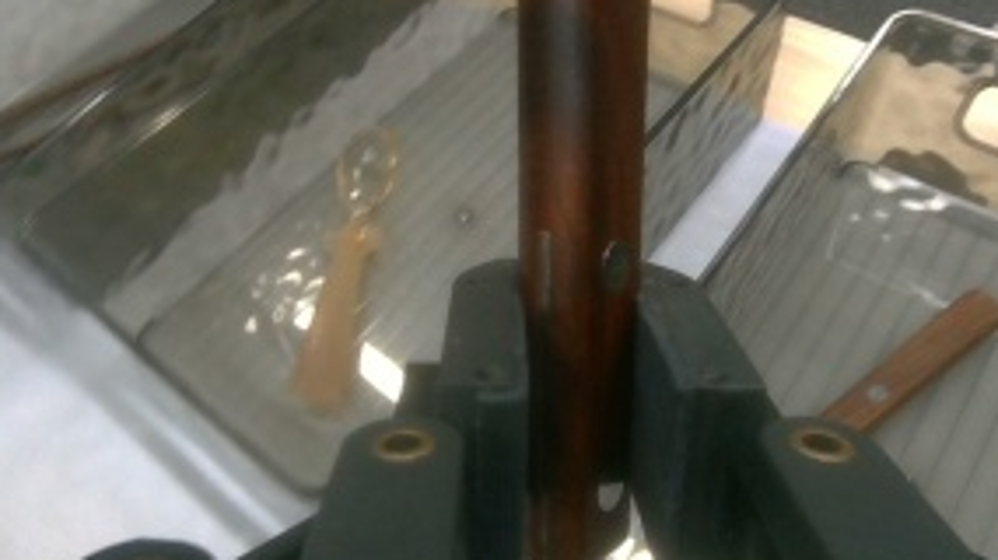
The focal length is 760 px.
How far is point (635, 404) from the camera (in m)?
0.09
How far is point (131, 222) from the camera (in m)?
0.28
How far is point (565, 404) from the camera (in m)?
0.09
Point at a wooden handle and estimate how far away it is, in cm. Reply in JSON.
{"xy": [330, 344], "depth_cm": 29.3}
